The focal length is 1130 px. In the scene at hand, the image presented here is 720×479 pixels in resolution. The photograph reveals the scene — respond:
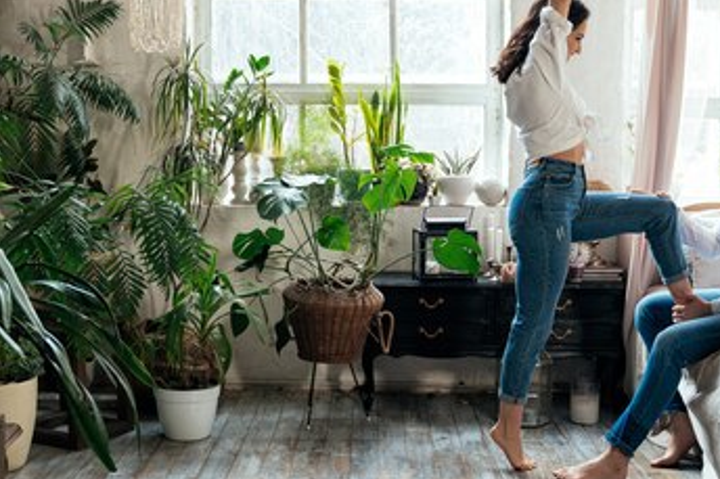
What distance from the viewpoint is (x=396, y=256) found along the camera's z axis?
17.8 ft

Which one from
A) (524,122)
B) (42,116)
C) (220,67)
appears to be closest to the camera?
(524,122)

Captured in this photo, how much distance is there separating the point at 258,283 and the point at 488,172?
1.33 meters

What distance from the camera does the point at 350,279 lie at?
493 centimetres

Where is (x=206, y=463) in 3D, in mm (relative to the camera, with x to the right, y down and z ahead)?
(-568, 824, 4178)

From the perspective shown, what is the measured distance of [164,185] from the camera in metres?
4.34

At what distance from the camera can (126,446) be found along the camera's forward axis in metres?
4.37

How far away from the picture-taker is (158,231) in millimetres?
4162

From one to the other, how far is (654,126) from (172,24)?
194cm

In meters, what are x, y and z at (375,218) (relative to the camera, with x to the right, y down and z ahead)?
(0.07, -0.09, 4.94)

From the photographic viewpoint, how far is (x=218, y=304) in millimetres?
4515

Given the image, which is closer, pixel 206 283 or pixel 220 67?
pixel 206 283

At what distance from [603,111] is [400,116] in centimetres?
94

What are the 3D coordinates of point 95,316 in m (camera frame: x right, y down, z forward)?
(-0.68, 0.20, 2.89)

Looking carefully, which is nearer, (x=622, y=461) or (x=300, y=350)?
(x=622, y=461)

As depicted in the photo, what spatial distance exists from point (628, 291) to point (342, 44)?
1.87 meters

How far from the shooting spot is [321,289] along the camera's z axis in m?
4.68

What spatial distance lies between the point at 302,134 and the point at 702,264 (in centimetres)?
197

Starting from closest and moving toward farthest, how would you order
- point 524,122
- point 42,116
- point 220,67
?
point 524,122, point 42,116, point 220,67

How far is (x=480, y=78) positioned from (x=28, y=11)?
7.30ft

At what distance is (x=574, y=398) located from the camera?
15.9 ft

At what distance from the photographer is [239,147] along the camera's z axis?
5.25 meters

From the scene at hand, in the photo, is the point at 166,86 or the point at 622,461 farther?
the point at 166,86
